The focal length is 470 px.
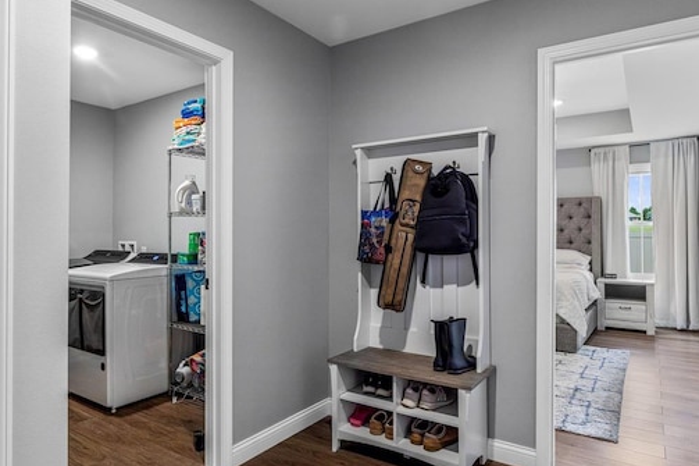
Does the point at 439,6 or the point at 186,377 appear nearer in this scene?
the point at 439,6

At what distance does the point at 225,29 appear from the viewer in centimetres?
245

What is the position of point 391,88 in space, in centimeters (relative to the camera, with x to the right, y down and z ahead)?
(25, -88, 296)

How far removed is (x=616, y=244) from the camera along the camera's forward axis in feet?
20.7

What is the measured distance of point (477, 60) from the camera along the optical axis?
2654 mm

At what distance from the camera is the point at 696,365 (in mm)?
4381

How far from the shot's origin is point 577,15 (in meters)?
2.38

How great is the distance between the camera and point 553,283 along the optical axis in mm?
2432

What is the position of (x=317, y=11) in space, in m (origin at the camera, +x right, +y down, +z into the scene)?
(-0.18, -1.24, 2.72)

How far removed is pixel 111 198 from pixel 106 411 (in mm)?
2171

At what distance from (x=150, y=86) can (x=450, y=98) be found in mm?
2617

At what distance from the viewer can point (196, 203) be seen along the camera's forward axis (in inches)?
134

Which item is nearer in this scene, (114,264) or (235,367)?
(235,367)

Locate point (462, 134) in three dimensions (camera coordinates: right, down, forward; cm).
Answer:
(60, -52, 256)

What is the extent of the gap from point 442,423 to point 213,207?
1.57 metres

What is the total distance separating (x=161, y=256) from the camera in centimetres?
400

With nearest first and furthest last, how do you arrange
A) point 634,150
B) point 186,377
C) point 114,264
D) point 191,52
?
point 191,52 → point 186,377 → point 114,264 → point 634,150

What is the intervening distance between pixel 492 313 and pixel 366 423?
95 cm

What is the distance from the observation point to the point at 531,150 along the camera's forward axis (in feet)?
8.14

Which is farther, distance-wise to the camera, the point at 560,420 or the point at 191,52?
the point at 560,420

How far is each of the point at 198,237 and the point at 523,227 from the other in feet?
7.39

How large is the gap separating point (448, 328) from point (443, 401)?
1.27 ft

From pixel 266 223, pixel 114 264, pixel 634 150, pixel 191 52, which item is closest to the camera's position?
pixel 191 52
